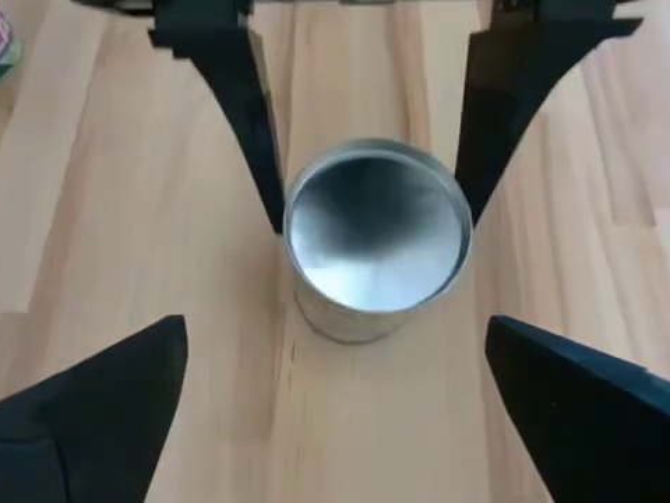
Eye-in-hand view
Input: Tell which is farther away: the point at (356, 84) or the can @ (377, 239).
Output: It's the point at (356, 84).
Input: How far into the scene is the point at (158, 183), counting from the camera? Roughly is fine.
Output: The camera is 28 cm from the point at (158, 183).
